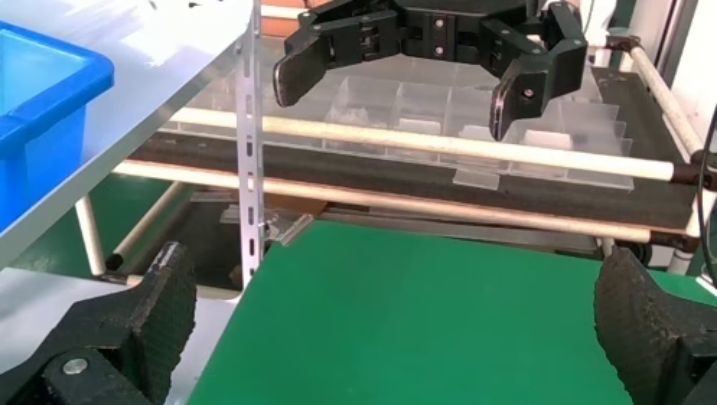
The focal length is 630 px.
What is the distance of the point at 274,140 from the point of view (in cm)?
107.1

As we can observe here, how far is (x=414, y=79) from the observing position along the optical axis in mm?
1166

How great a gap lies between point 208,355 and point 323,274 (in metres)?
0.169

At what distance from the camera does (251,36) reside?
22.56 inches

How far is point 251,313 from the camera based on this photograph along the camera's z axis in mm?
663

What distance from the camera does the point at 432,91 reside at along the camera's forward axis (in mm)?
1154

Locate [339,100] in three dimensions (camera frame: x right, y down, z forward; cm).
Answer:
(-3.3, -18.1, 113.0)

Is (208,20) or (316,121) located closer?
(208,20)

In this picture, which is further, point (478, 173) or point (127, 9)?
point (478, 173)

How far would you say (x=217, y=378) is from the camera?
0.582 metres

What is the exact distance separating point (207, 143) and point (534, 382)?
0.702 m

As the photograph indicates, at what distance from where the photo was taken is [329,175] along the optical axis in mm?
1022

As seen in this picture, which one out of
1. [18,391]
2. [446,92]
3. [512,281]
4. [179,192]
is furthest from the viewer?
[179,192]

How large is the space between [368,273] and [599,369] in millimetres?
269

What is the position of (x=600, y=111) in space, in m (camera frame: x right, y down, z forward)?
(0.420, -0.157, 1.091)

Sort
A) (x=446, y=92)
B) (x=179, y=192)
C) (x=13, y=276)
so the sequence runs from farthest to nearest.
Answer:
1. (x=179, y=192)
2. (x=446, y=92)
3. (x=13, y=276)

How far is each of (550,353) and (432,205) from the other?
1.248 ft

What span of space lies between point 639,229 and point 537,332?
0.373 m

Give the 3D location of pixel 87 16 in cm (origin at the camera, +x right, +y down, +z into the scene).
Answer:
(-23.7, -16.3, 55.8)

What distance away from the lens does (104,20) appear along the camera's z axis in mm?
557

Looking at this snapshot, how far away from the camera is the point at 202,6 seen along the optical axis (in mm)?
588

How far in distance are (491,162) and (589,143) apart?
16.1cm

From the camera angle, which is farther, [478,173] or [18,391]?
[478,173]
